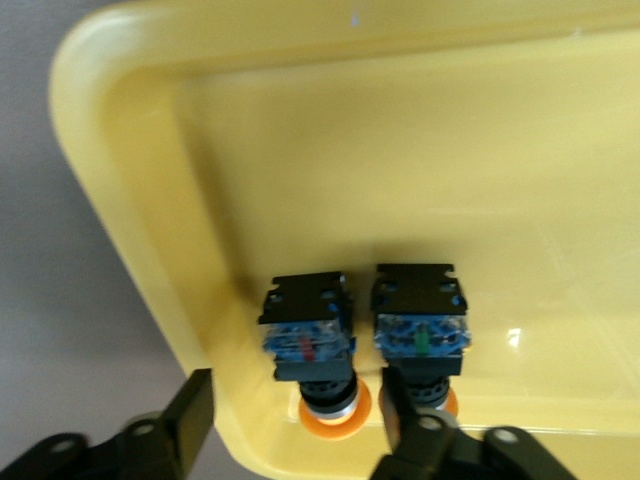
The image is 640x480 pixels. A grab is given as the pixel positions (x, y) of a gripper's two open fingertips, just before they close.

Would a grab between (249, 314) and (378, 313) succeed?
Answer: No

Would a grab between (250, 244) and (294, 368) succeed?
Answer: Yes

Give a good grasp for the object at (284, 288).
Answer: [[239, 268], [361, 360]]

